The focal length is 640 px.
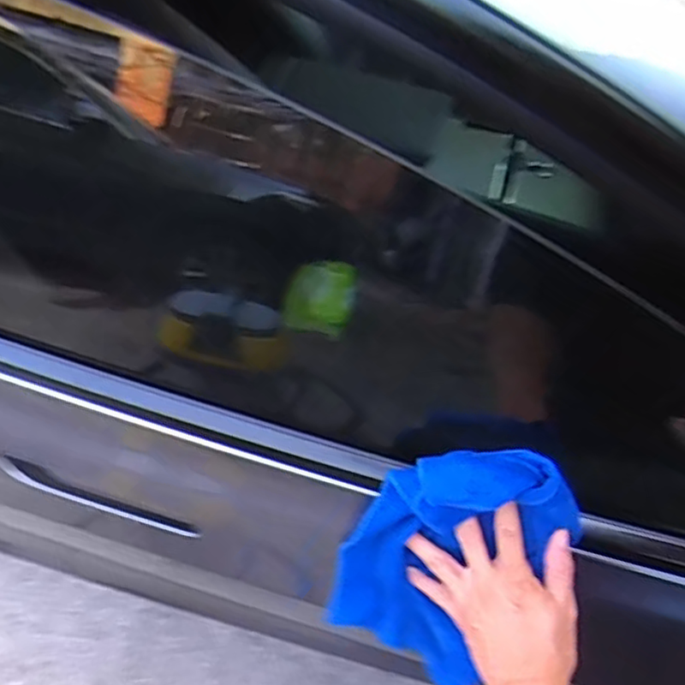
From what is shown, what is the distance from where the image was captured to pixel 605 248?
45.0 centimetres

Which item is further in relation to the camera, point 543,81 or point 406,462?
point 406,462

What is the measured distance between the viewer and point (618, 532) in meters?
0.544

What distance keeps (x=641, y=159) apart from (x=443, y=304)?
3.263 feet

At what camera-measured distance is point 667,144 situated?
350 mm

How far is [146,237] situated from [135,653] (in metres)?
0.866

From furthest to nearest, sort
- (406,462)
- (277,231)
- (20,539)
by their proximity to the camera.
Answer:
(277,231) → (20,539) → (406,462)

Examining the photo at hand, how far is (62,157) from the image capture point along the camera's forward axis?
1.059 m

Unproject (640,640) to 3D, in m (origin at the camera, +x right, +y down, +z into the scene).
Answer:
(0.277, 0.277, 0.591)

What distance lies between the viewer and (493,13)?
328 millimetres

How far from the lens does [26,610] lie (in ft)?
4.434

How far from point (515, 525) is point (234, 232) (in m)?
0.854

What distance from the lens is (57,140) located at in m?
1.058

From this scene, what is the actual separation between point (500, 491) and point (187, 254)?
0.846 meters

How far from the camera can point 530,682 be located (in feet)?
1.566

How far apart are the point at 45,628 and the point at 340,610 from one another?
987mm

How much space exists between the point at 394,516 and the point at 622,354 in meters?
0.358

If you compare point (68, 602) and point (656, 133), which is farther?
point (68, 602)

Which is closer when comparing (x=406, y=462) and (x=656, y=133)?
(x=656, y=133)

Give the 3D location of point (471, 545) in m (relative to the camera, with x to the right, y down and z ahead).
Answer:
(0.107, 0.169, 0.530)

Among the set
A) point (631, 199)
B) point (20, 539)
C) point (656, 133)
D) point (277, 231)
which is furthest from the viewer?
point (277, 231)

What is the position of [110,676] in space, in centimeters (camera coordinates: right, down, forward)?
(-47.7, 68.7, 129.4)

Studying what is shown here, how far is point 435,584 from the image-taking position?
57.0 cm
